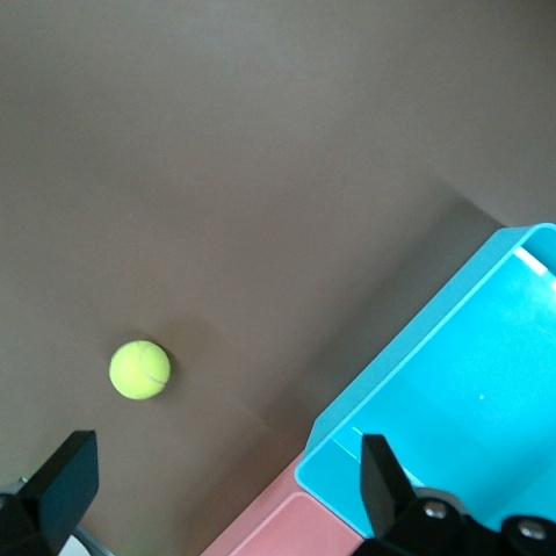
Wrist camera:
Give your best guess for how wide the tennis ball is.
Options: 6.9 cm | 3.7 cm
6.9 cm
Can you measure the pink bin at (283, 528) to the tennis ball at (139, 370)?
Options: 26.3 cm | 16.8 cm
26.3 cm
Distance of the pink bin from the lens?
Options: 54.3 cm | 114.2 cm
54.3 cm
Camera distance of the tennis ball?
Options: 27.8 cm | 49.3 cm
49.3 cm
